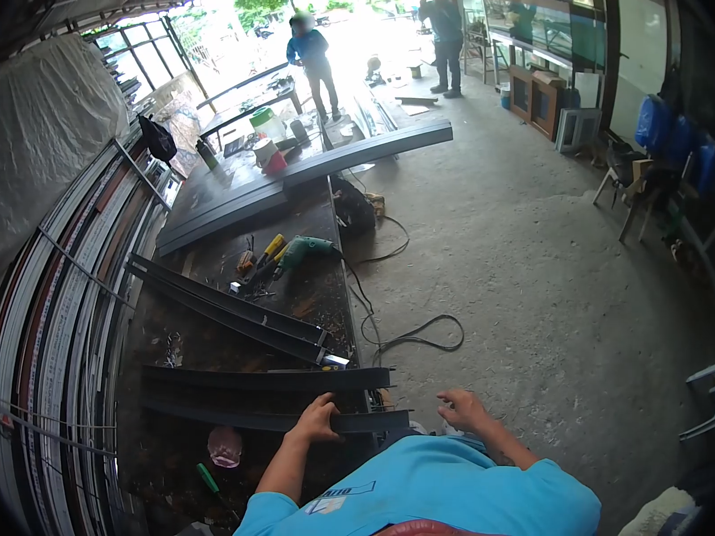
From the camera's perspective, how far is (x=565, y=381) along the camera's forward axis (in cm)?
106.1

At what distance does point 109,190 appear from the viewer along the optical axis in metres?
1.383

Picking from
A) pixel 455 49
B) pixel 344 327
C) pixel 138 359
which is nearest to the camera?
pixel 344 327

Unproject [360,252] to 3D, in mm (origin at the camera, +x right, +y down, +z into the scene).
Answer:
(17, -103, 1845)

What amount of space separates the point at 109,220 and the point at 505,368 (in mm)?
2701

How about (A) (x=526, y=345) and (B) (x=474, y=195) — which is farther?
(B) (x=474, y=195)

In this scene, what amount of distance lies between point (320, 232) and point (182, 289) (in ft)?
2.240

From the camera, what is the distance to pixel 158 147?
6.205ft

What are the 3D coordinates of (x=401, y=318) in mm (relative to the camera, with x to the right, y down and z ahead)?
(250, 288, 1533)

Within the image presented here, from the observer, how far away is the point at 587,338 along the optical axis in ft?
3.724

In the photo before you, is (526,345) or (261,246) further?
(526,345)

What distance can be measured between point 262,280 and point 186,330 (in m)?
0.392

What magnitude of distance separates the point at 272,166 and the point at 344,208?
0.881 meters

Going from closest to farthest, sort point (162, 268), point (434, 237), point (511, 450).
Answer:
point (511, 450) < point (162, 268) < point (434, 237)

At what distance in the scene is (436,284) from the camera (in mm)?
1601

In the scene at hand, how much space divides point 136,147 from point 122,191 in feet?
1.918

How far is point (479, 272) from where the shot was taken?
1.543 m

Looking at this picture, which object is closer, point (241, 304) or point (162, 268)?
point (241, 304)

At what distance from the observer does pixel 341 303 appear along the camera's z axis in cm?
80.3

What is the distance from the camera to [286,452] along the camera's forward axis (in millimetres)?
442

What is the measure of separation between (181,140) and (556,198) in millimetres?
5084

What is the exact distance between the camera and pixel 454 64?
2.666 m

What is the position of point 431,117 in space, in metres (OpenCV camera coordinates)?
(0.839, -1.705, 2.723)
